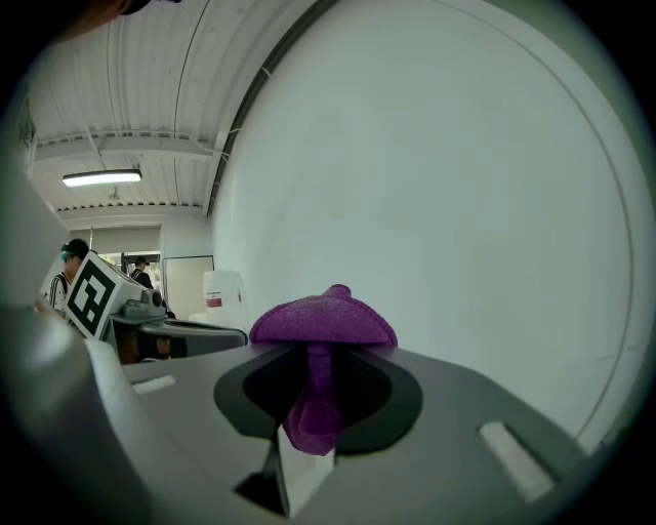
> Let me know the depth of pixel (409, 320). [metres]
~0.27 metres
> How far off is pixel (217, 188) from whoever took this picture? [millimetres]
~2528 millimetres
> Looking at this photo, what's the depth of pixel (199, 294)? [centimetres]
~288 centimetres
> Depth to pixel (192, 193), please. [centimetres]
~261 centimetres
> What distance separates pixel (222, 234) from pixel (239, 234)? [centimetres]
~103 centimetres
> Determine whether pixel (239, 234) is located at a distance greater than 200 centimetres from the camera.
no
